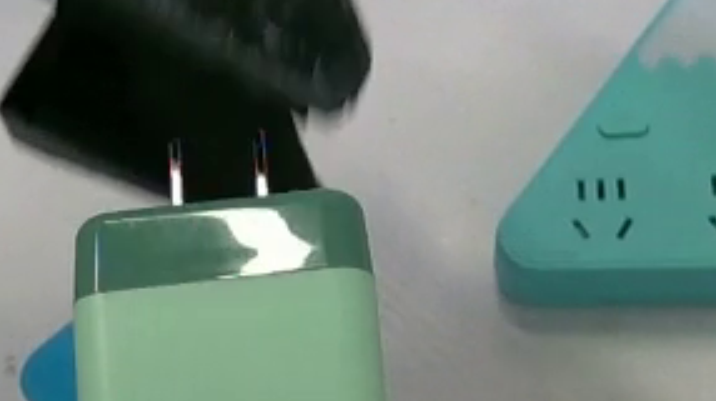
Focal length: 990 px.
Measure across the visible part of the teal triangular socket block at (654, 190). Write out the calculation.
Actual size ~ 10.4 cm
Endpoints: (651, 305), (659, 12)
Apparent size = sqrt((659 - 651)**2 + (305 - 12)**2) = 293 px
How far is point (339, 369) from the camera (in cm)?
12.7
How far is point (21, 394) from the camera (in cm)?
36.7
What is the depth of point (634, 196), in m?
0.320
